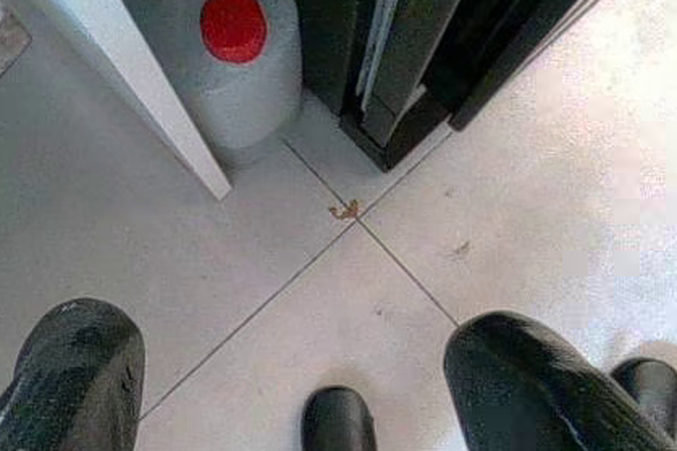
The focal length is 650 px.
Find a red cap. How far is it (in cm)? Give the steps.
Pixel: (231, 12)
Endpoints: (201, 25), (265, 25)
Apparent size = 265 - 201 = 64 px
Real size ~ 4.4 cm
Depth = focal length * real size / apparent size = 650 * 4.4 / 64 = 44.7 cm
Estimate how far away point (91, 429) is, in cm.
7.2
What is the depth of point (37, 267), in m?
0.682
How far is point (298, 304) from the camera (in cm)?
65.3
